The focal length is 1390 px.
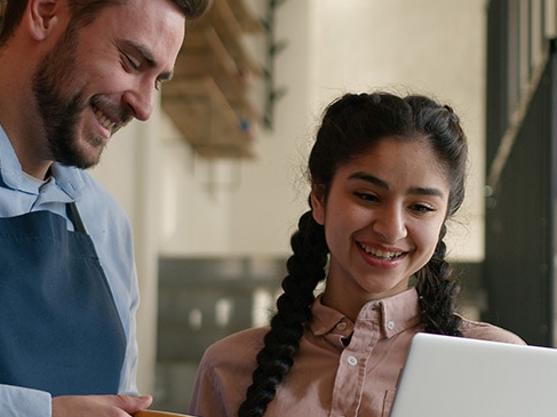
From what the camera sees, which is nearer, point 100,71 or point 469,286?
point 100,71

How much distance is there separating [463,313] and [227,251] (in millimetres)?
7392

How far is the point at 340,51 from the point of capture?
31.5ft

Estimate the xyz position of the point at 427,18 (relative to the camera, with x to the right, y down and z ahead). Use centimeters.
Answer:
(103, -131, 960)

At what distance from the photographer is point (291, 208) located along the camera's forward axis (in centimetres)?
930

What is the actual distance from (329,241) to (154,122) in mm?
3834

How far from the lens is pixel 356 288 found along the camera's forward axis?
5.79 ft

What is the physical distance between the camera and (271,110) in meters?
9.40

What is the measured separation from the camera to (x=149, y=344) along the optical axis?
546cm

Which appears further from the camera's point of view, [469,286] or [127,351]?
[469,286]

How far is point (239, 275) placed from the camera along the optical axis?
6109 millimetres

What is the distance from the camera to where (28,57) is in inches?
64.1

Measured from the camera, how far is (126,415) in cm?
139

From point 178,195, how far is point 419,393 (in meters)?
6.87

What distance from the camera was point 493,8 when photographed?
6.04m

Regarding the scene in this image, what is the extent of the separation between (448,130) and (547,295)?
1347 millimetres

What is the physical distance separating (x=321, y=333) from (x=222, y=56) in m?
4.55

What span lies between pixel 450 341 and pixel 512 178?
3.05 m

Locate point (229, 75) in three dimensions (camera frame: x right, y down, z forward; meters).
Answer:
(-0.23, -0.61, 6.45)

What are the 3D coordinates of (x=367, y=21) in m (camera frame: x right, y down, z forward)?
(0.62, -1.30, 9.64)

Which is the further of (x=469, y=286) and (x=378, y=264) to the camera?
(x=469, y=286)
